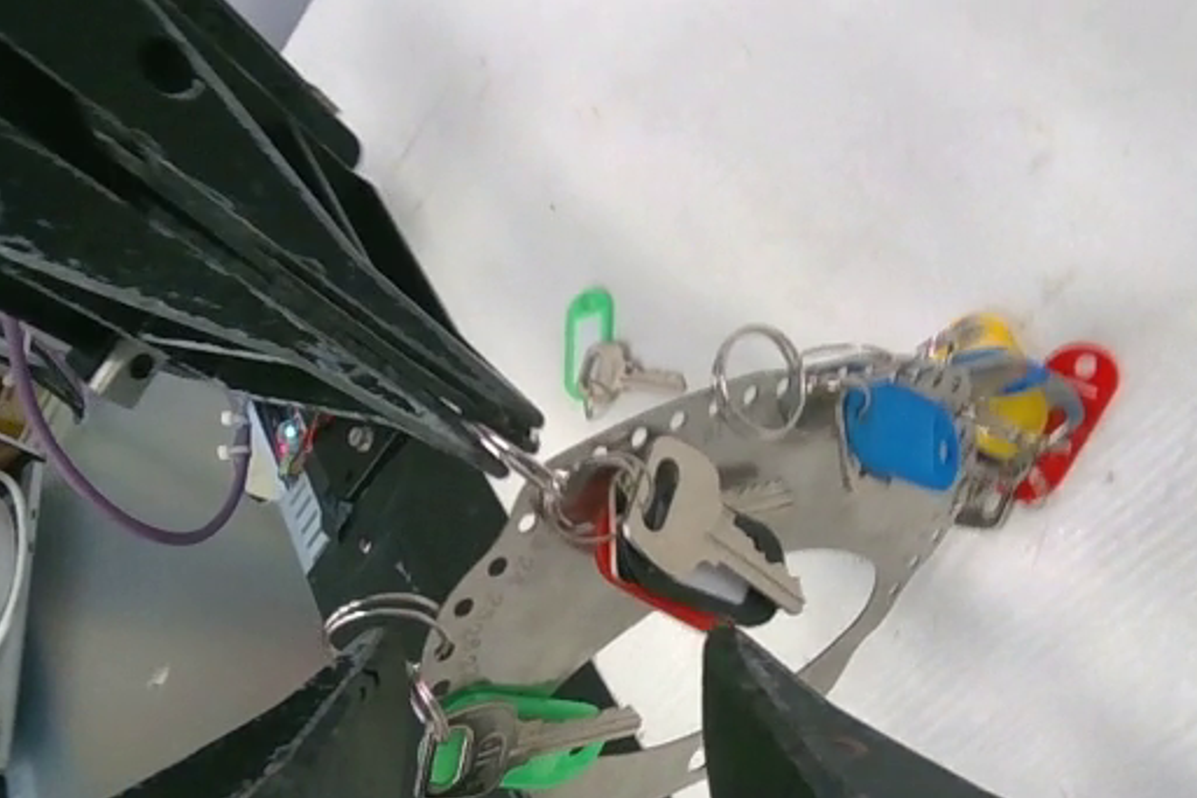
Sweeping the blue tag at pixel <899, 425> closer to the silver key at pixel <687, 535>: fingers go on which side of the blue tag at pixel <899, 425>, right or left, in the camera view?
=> right
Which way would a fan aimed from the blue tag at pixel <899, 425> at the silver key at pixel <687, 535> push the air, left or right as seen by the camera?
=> left
